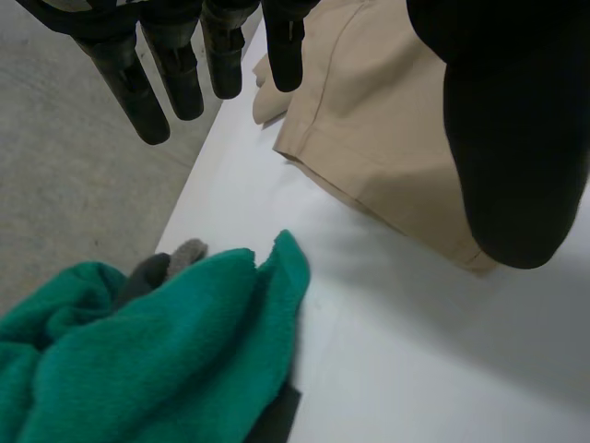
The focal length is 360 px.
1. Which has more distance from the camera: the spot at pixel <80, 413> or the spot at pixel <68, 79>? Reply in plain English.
the spot at pixel <68, 79>
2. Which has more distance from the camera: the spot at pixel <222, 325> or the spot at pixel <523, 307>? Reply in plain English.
the spot at pixel <222, 325>
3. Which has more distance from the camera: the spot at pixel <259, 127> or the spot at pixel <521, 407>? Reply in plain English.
the spot at pixel <259, 127>
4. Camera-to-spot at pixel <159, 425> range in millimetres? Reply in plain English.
Looks like 204 millimeters.
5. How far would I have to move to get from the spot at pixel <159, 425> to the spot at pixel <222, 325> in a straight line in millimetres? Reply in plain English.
Around 70 millimeters.
